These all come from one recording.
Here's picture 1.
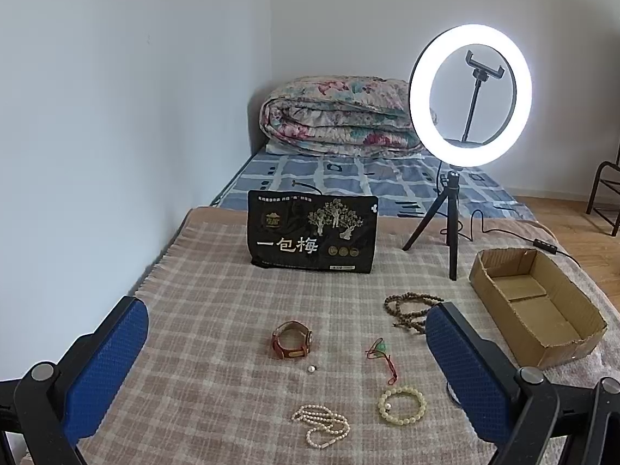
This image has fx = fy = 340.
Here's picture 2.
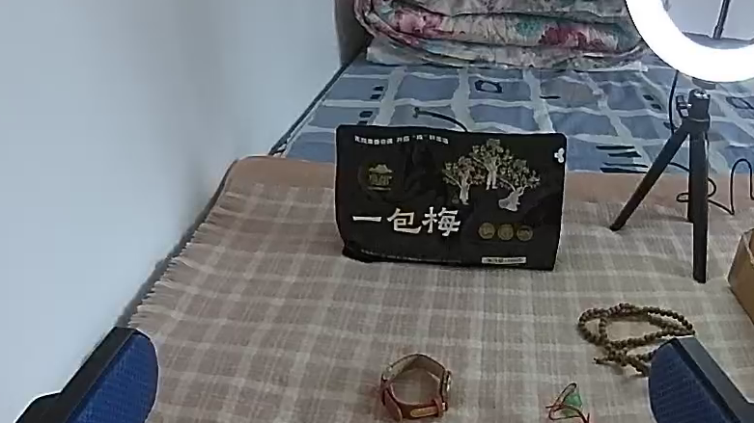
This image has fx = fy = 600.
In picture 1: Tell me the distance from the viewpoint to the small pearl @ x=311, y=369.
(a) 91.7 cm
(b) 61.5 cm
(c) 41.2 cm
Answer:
c
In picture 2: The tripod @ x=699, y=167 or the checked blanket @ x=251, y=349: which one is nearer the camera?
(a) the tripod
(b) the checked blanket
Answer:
b
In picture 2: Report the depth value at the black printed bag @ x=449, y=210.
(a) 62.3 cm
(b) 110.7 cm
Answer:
a
